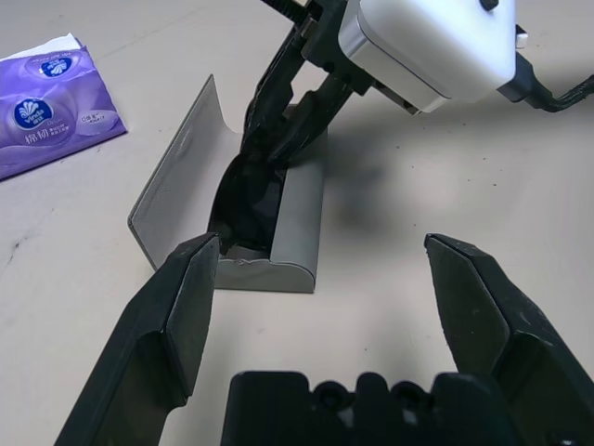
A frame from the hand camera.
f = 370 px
is the point at (x=456, y=28) nearer to camera compared to the point at (x=307, y=188)
1) No
2) Yes
2
Compared with the point at (x=117, y=337), is the point at (x=284, y=306) closer to the camera?
1) No
2) Yes
1
Of the two, the point at (x=524, y=369) and the point at (x=323, y=181), which is closest to the camera?
1) the point at (x=323, y=181)
2) the point at (x=524, y=369)
2
